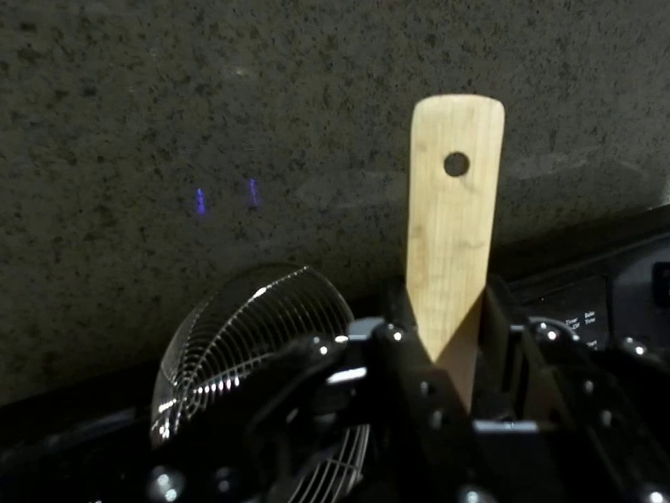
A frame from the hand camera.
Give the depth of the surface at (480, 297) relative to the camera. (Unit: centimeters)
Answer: 15.6
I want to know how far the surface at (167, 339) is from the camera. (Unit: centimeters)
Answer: 41.1
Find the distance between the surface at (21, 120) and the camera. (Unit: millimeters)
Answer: 320
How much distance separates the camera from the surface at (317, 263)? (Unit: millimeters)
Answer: 448
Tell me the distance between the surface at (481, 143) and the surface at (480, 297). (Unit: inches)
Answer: 1.9
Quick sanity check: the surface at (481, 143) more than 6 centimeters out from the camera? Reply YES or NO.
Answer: YES
